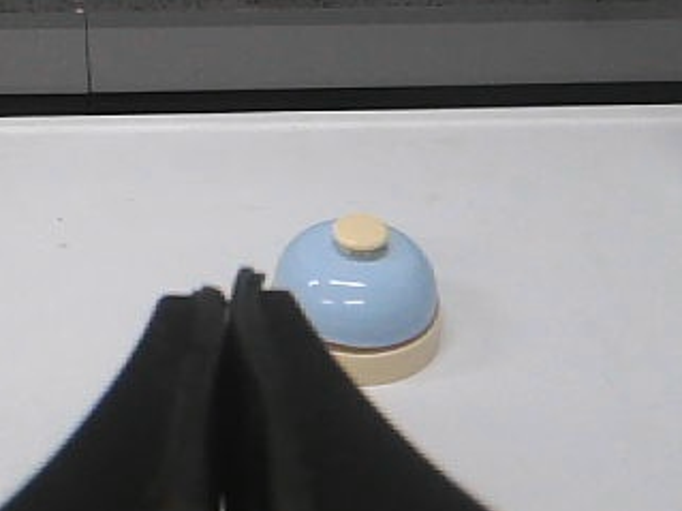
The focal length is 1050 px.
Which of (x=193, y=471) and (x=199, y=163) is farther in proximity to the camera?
(x=199, y=163)

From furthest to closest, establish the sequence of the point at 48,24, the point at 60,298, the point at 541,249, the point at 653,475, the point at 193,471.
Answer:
the point at 48,24
the point at 541,249
the point at 60,298
the point at 653,475
the point at 193,471

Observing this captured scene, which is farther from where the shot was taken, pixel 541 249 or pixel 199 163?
pixel 199 163

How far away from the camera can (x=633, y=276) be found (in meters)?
0.433

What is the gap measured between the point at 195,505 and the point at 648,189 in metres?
0.443

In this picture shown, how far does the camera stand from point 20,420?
342mm

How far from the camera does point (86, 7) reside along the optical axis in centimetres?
47.7

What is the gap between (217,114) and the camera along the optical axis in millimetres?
527

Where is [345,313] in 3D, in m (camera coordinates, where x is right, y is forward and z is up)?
(0.001, 0.360, -0.019)

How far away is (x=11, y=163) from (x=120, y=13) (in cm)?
8.7

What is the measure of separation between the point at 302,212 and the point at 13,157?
13.9 centimetres

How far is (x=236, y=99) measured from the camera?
1.714ft

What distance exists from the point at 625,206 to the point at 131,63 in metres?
0.236

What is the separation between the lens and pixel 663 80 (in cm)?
54.7

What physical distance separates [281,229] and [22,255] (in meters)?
0.107

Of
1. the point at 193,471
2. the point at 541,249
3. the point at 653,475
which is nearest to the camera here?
the point at 193,471

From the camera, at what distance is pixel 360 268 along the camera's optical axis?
0.364 metres

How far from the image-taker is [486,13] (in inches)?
20.01

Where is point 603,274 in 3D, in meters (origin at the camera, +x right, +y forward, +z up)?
(0.102, 0.433, -0.006)

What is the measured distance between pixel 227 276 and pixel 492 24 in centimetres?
19.6

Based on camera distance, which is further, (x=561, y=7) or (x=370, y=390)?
(x=561, y=7)

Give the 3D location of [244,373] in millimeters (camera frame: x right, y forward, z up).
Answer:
(-9, 97, -11)

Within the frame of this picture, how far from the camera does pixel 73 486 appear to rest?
2.91 inches
